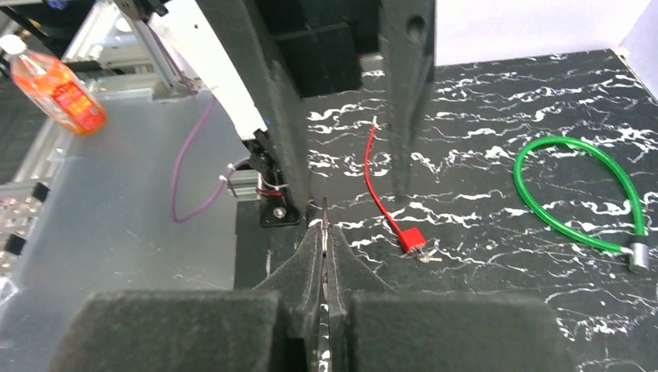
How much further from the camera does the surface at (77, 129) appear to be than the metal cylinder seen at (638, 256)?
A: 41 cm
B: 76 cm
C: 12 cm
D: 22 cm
D

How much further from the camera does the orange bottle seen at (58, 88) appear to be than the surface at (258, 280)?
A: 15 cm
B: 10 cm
B

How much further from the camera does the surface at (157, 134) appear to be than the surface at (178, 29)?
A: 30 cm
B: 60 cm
A

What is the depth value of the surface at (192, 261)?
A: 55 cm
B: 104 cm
A

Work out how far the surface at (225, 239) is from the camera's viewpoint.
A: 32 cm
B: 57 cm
B

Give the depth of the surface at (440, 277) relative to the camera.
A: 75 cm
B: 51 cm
B

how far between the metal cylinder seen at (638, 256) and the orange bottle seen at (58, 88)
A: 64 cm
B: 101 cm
B

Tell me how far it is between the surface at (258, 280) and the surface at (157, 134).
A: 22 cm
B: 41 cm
B

